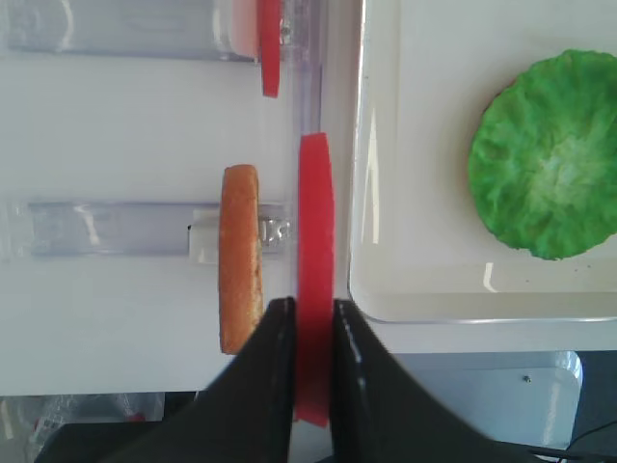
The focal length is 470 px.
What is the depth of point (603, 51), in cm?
28.8
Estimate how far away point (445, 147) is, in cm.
29.3
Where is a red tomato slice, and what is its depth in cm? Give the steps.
Pixel: (315, 242)
Endpoints: (312, 423), (318, 133)
Apparent size = sqrt((318 - 312)^2 + (423 - 133)^2) = 290 px
Actual size ≈ 6.5 cm
Depth = focal length * actual size / apparent size = 470 * 6.5 / 290 = 10.5 cm
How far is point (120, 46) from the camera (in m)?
0.259
